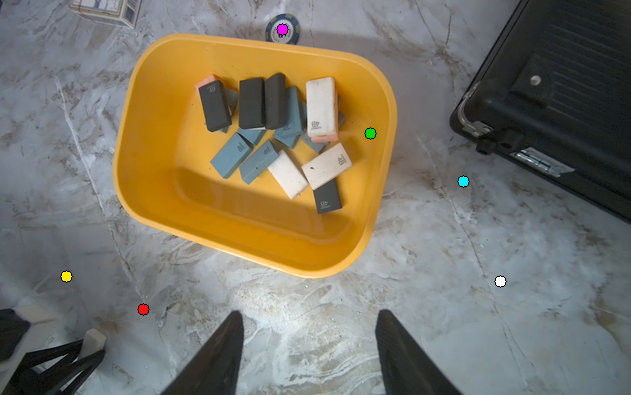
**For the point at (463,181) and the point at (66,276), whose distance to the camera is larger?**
point at (66,276)

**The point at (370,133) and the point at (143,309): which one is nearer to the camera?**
point at (370,133)

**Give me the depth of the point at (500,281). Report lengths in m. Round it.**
0.20

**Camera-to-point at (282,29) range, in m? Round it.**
0.25

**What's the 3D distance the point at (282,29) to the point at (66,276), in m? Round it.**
0.41

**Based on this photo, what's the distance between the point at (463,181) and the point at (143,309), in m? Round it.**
0.39

